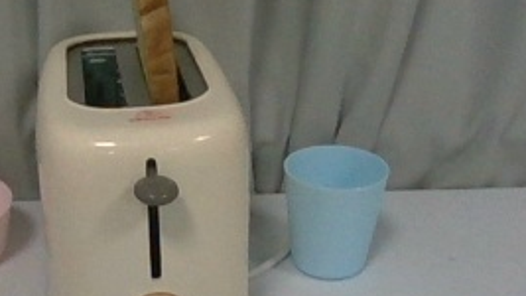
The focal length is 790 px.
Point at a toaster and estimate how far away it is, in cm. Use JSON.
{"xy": [144, 180], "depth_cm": 44.0}
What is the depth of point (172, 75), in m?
0.518
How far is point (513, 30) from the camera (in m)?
0.635
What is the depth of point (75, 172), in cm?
45.5
